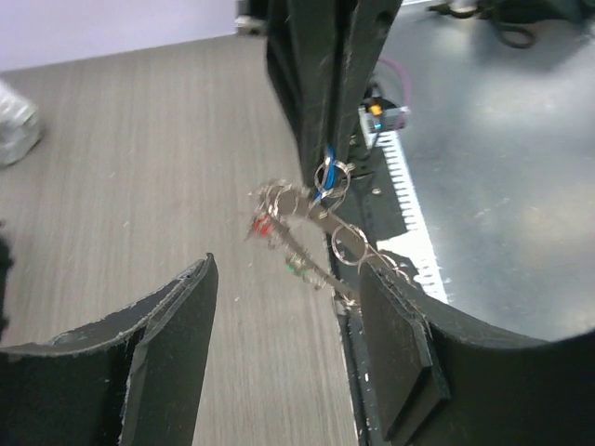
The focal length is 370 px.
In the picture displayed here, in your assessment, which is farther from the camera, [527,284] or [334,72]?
[527,284]

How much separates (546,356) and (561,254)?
52.8 centimetres

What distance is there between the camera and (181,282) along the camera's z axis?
11.4cm

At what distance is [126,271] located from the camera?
506 mm

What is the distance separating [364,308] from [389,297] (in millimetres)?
34

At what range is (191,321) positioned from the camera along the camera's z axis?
10.8 cm

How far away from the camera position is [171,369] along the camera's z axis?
9.0 centimetres

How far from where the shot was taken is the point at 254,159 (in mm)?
564

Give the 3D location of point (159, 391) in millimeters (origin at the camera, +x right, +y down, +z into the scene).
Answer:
(-31, 38, 82)

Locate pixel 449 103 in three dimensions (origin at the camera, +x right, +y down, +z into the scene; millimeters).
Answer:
(240, -193, 577)

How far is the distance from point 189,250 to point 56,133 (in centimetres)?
33.9

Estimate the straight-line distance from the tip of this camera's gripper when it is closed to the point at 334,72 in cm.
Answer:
8.7

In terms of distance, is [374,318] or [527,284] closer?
[374,318]

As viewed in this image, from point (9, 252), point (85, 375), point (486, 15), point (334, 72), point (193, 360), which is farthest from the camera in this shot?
point (486, 15)

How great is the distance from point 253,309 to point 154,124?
35.7 centimetres

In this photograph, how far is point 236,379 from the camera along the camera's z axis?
0.440m

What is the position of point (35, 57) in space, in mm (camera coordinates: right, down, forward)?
(-505, -323, 694)

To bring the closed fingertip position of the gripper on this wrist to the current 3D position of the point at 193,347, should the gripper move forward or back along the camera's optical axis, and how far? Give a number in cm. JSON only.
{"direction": "back", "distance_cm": 3.9}

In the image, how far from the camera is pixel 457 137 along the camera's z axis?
551 mm

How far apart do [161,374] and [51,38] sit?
32.62 inches

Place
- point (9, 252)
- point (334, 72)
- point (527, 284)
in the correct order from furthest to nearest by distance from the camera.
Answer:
point (9, 252) → point (527, 284) → point (334, 72)

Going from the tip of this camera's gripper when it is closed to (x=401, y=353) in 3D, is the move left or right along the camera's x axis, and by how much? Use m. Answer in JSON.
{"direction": "right", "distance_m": 0.030}

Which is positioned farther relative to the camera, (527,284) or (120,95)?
(120,95)

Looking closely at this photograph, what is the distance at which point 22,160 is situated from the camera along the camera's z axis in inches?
23.48

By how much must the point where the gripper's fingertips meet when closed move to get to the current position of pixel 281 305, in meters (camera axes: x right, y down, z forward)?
(-0.019, 0.085, 0.323)

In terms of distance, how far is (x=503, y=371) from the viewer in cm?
5.0

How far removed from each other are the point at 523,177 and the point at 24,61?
2.947 ft
